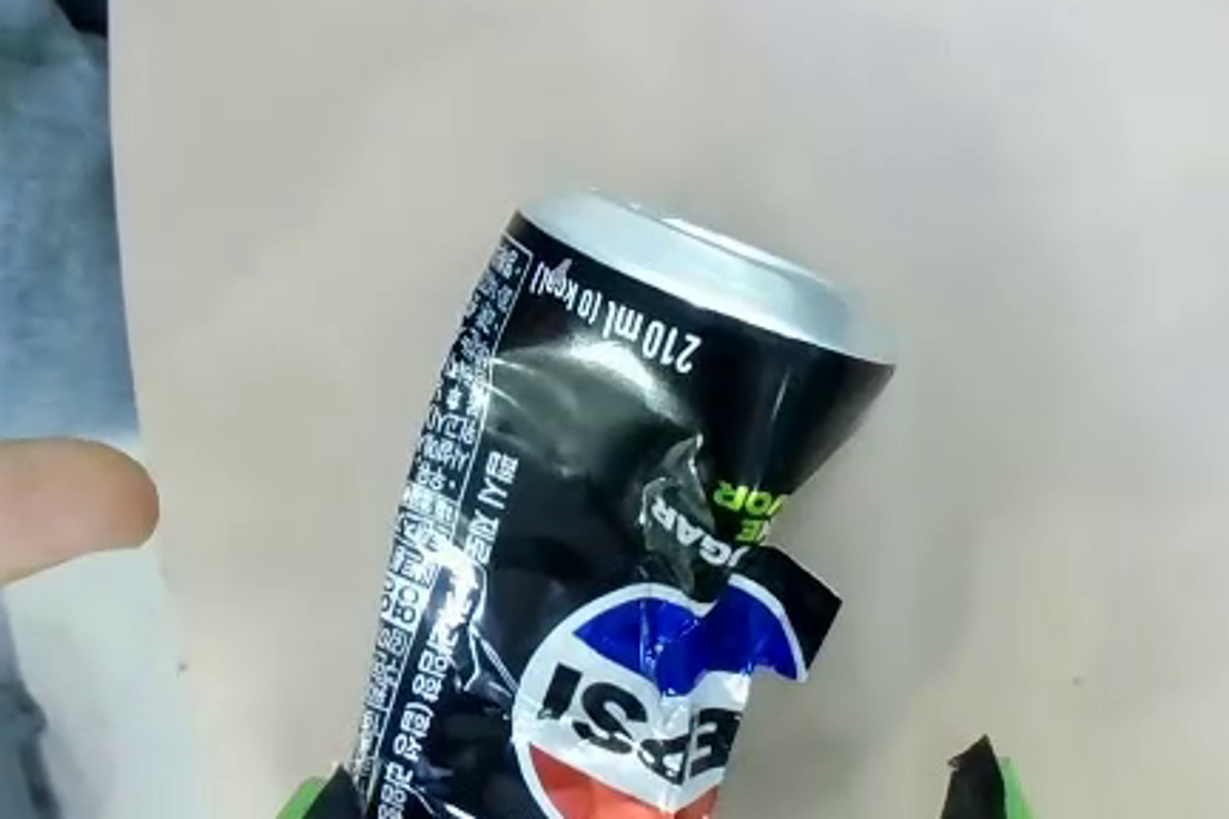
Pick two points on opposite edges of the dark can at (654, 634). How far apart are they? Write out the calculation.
Physical size ≈ 5.6 cm
Endpoints: (391, 558), (801, 677)
Size in pixels = √((801 - 391)² + (677 - 558)²) = 427 px
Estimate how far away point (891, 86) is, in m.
0.141
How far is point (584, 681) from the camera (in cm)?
12.8
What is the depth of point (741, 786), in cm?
17.4
